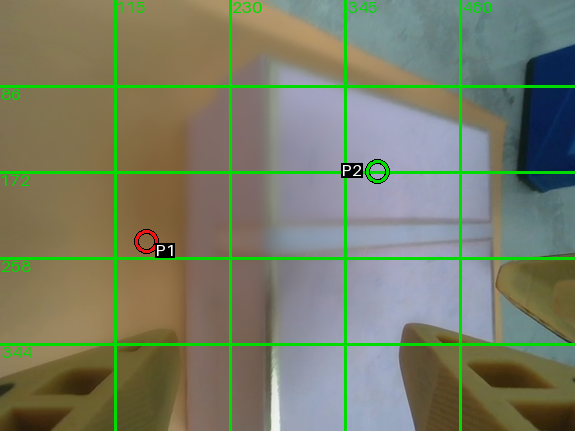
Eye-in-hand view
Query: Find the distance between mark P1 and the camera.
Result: The camera is 5.9 in from mark P1.
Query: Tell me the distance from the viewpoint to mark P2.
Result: About 5.3 in.
